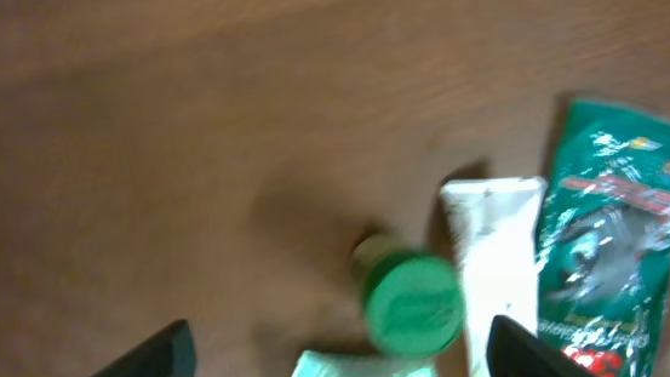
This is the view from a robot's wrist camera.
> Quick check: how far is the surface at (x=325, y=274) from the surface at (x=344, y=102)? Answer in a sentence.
My estimate is 14.0 centimetres.
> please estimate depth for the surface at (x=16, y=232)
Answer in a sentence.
Its depth is about 29.1 centimetres.
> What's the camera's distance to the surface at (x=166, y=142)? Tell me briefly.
29.9 centimetres or so.
